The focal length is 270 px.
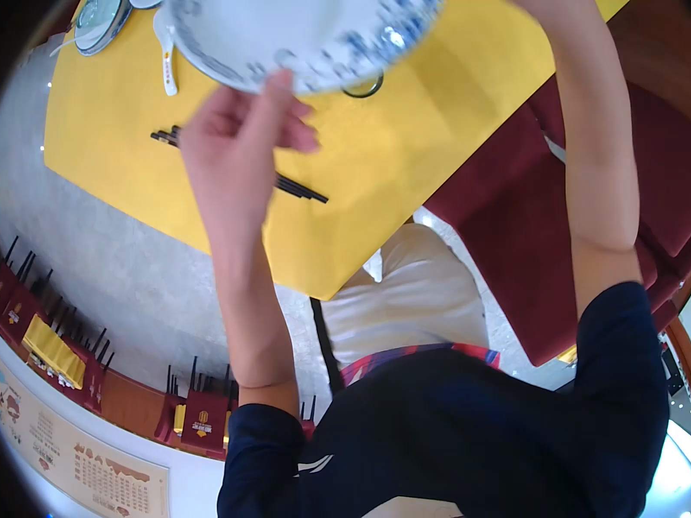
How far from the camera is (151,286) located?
159.3cm

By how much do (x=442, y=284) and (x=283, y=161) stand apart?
14.53 inches

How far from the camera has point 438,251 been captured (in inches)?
22.33

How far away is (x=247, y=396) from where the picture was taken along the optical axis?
28.8 centimetres

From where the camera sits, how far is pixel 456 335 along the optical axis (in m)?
0.447

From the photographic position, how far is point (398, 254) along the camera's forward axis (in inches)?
23.49

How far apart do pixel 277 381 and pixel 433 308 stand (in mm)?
316

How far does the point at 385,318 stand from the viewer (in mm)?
507

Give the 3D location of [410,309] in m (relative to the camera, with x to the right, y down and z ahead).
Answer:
(0.124, 0.097, 0.494)

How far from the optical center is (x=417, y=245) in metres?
0.582

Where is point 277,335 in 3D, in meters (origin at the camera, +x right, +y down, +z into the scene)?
(-0.077, 0.085, 0.282)

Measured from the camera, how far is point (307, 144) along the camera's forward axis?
0.570 ft

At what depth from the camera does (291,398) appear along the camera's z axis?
0.296 meters

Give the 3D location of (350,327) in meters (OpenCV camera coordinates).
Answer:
(0.010, 0.140, 0.531)
